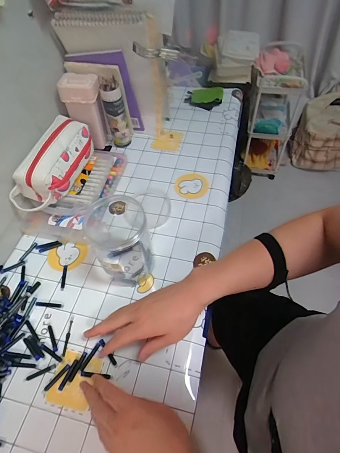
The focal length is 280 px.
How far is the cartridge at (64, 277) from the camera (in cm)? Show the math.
Edge pixels: (65, 265), (62, 290)
True size ~ 4.8 cm
Apparent size = sqrt((65 - 62)**2 + (290 - 265)**2) = 25 px
Depth = focal length * true size / apparent size = 280 * 4.8 / 25 = 53.8 cm
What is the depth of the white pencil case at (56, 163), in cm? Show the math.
Edge pixels: (85, 124), (19, 210)
True size ~ 22.6 cm
Apparent size = sqrt((85 - 19)**2 + (210 - 124)**2) = 108 px
Depth = focal length * true size / apparent size = 280 * 22.6 / 108 = 58.6 cm
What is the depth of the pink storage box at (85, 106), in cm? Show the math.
Edge pixels: (82, 74), (95, 149)
True size ~ 18.6 cm
Apparent size = sqrt((95 - 82)**2 + (149 - 74)**2) = 76 px
Depth = focal length * true size / apparent size = 280 * 18.6 / 76 = 68.5 cm
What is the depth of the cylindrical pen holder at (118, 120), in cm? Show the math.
Edge pixels: (109, 90), (125, 147)
True size ~ 14.5 cm
Apparent size = sqrt((125 - 109)**2 + (147 - 90)**2) = 59 px
Depth = focal length * true size / apparent size = 280 * 14.5 / 59 = 68.8 cm
